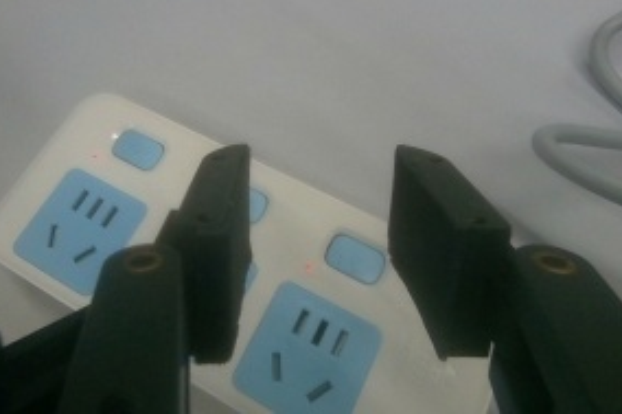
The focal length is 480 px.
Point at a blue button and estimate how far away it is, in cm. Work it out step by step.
Pixel: (353, 255)
Edge pixels: (329, 245), (382, 272)
Size in the image = √((382 - 329)² + (272 - 245)²) = 59 px
Actual size ≈ 1.8 cm
Depth = focal length × actual size / size in the image = 480 × 1.8 / 59 = 14.6 cm
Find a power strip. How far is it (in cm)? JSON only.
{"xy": [333, 345], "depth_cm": 13.9}
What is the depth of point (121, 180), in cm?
16.4
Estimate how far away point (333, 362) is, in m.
0.14
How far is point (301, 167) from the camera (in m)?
0.20
